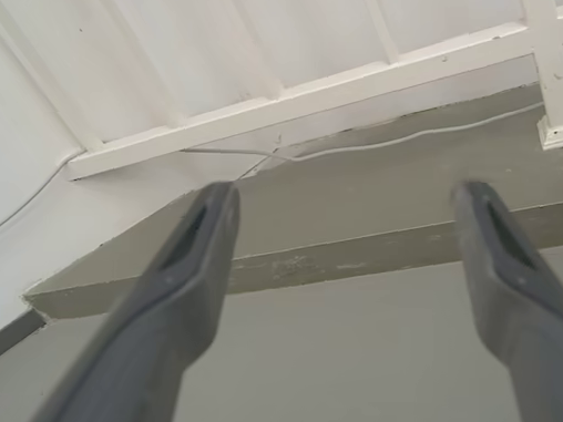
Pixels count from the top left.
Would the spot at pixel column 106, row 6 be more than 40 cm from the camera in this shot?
yes
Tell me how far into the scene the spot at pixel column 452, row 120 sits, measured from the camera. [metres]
0.903
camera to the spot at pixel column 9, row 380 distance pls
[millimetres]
1030
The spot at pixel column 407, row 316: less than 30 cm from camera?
no
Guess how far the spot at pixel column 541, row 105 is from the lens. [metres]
0.817
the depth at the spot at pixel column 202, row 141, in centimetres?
90.7
